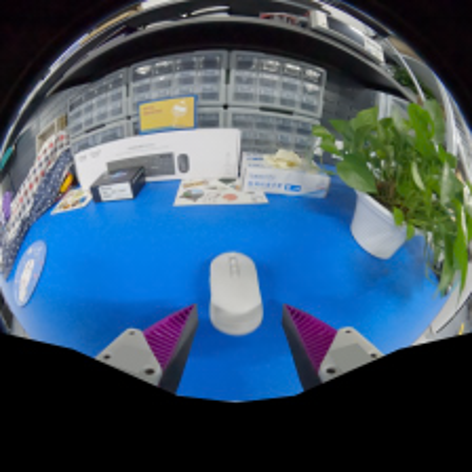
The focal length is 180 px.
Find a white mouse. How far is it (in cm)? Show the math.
Position in the image: (234, 304)
Edge pixels: (211, 293), (260, 293)
Apparent size = 260 - 211 = 49 px
Physical size ≈ 5.6 cm
Depth = focal length * physical size / apparent size = 180 * 5.6 / 49 = 20.6 cm
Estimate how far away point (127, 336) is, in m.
0.085
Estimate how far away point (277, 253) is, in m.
0.294
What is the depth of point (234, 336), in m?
0.192
